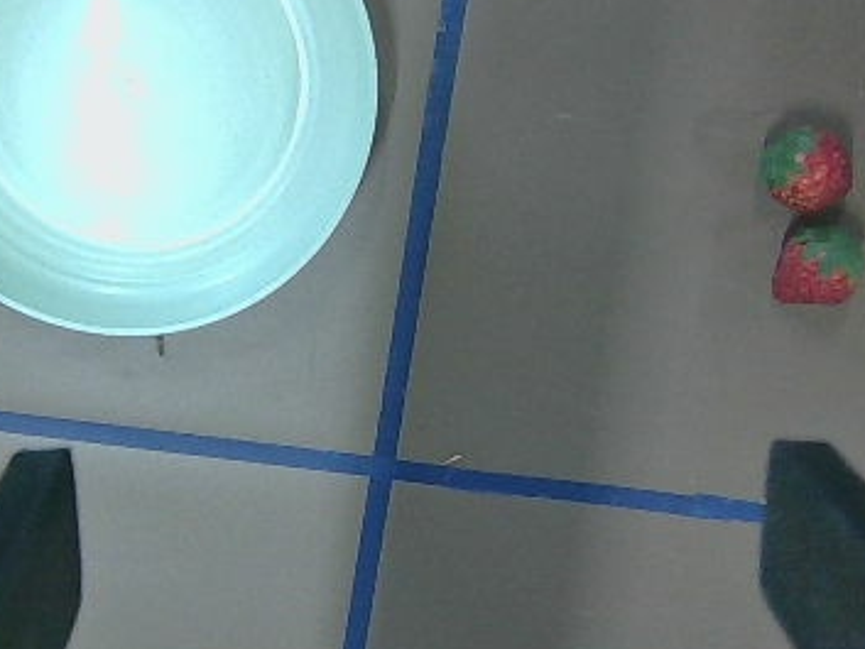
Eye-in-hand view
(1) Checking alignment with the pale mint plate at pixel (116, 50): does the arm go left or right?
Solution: Left
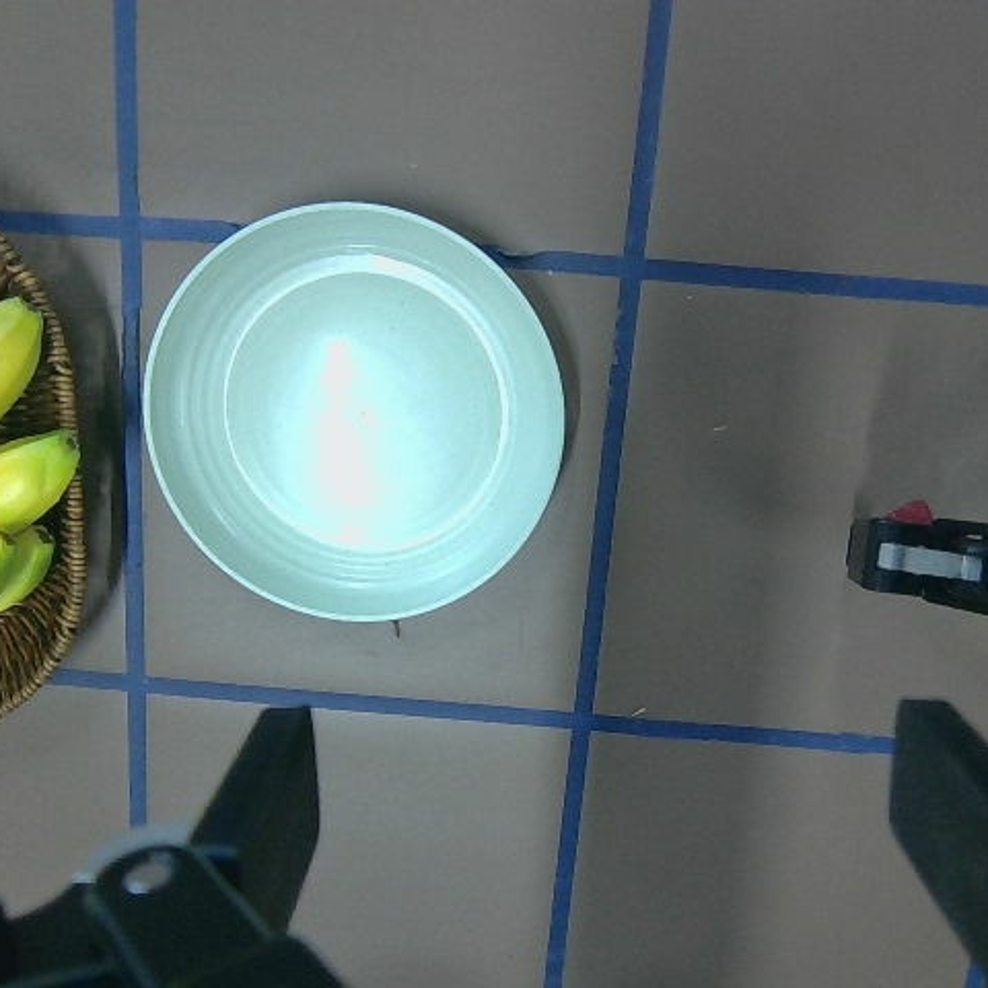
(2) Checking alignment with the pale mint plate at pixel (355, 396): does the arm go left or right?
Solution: Left
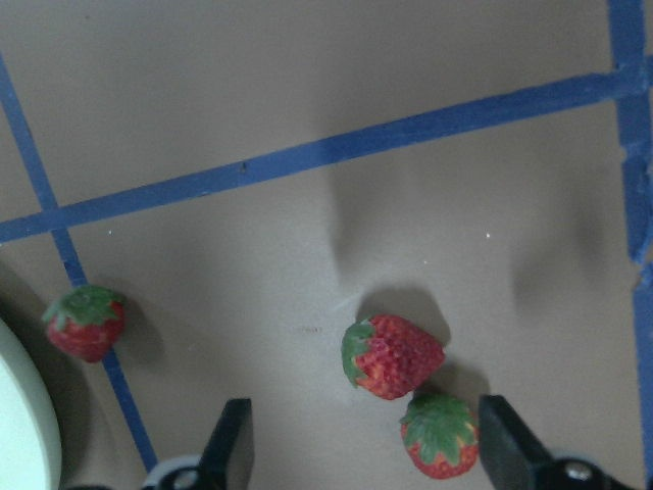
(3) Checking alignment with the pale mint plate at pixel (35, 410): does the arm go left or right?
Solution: Left
